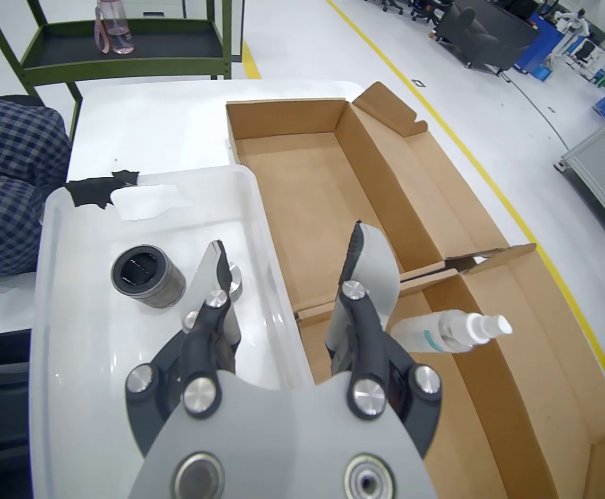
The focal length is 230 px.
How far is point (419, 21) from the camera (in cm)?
322.9
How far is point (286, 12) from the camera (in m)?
2.223
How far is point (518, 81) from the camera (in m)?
3.084
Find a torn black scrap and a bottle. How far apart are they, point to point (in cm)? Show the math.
Torn black scrap: pixel (89, 191), depth ≈ 21.4 cm
Bottle: pixel (454, 331), depth ≈ 19.9 cm
Difference across the image ≈ 37.4 cm
Depth difference = 21.4 - 19.9 = 1.5 cm
Total distance = √(difference across the image² + depth difference²) = √(37.4² + 1.5²) = 37.4 cm
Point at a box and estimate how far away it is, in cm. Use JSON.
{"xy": [522, 425], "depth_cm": 21.3}
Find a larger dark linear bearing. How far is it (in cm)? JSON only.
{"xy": [143, 274], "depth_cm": 25.2}
